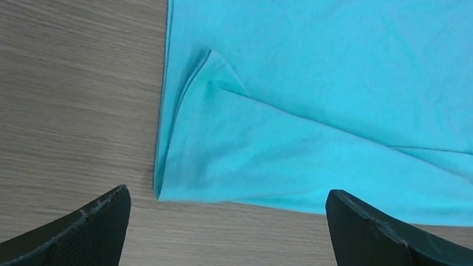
[INFO] forward reach from the jaw tips to the turquoise cloth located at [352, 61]: 8.3 inches
[INFO] the turquoise cloth horizontal side vs hand: right
